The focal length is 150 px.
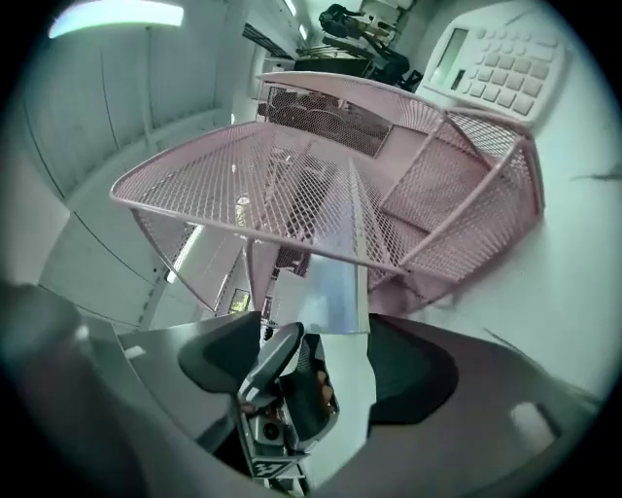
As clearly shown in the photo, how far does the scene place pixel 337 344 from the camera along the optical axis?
0.268 metres

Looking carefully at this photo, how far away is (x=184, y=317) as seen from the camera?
8.398 feet

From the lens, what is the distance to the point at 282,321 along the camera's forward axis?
0.960m

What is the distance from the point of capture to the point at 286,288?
0.924 meters

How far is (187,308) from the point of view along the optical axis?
266.8 cm

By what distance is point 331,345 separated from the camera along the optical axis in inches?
11.38

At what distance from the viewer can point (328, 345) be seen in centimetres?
30.6

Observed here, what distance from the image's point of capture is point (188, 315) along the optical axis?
271.4 centimetres
